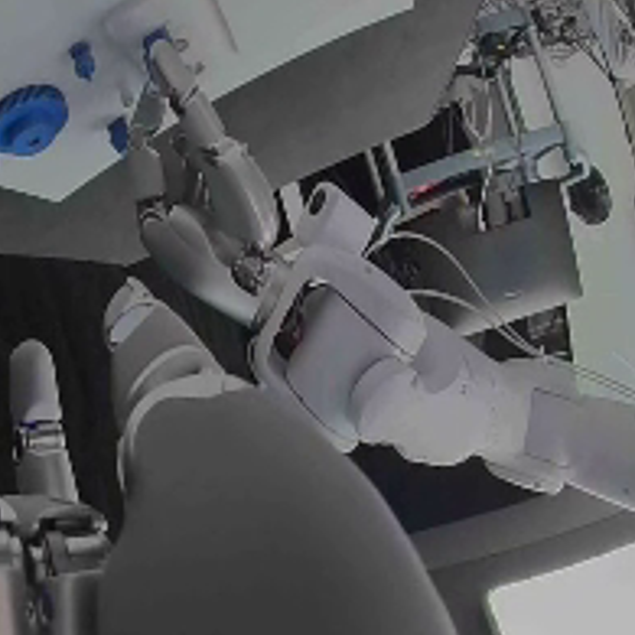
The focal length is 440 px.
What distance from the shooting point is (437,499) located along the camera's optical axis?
2807 millimetres

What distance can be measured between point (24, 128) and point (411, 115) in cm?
58.6

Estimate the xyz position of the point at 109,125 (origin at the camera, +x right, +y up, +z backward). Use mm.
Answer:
(-171, 145, -355)

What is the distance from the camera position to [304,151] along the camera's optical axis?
26.95 inches

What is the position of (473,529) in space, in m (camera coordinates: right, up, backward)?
(1.047, -0.983, -2.678)

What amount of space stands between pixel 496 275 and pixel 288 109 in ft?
4.071

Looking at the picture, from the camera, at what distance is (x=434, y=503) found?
2.804 meters

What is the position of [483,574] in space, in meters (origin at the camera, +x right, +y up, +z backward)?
(0.997, -1.046, -2.288)

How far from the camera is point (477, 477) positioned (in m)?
2.846

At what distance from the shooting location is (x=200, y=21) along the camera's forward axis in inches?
11.43

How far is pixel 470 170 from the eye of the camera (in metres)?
1.502

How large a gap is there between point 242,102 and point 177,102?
19.7 centimetres

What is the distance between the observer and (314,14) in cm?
34.8

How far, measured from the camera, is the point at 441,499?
110.63 inches

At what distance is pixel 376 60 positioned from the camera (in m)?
0.488
